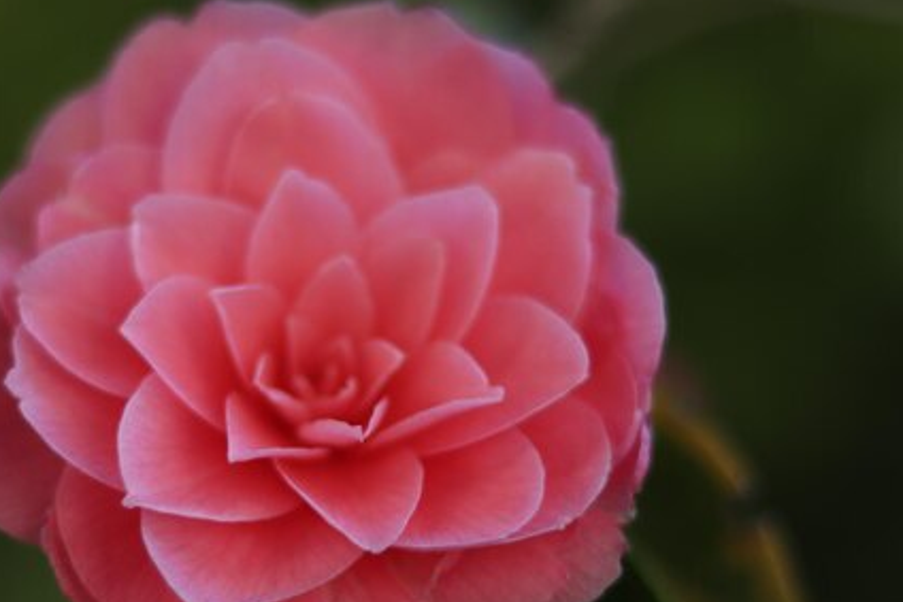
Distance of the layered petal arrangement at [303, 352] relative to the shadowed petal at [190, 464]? 1.0 inches
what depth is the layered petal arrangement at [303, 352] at 11.3 inches
